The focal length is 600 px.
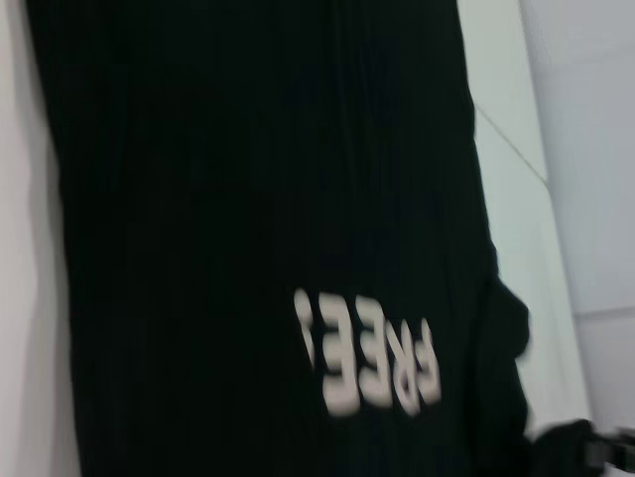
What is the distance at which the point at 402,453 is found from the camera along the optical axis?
1.157 ft

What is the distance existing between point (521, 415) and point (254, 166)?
1.223 ft

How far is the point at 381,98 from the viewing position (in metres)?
0.43

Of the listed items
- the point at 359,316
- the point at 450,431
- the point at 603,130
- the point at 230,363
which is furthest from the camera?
the point at 603,130

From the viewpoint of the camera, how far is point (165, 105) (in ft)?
0.78

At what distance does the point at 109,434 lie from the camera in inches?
7.57

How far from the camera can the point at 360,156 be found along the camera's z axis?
380mm

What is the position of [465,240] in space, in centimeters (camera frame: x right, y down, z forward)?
(13.4, -0.1, 52.2)

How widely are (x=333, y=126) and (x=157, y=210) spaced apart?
16.0cm

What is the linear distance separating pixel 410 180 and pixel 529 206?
1.332 feet

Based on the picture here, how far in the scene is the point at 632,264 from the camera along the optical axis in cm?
85.4

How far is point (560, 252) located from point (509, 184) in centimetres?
24.0

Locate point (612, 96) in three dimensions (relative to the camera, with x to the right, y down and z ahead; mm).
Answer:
(447, -215, 903)

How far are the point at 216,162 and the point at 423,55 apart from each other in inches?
12.88

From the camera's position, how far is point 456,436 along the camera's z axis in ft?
1.41

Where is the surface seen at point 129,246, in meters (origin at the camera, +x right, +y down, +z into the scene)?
(-0.063, 0.002, 0.210)

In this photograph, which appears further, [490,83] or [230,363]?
[490,83]

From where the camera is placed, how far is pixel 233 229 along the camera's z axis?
26.0cm

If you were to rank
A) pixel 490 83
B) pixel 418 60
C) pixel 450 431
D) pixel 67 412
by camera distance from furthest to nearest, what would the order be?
pixel 490 83 > pixel 418 60 > pixel 450 431 > pixel 67 412

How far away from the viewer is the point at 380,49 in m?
0.45

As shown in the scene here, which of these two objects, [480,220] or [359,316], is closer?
[359,316]

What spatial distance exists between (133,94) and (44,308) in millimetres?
86

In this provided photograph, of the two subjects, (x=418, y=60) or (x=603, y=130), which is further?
(x=603, y=130)
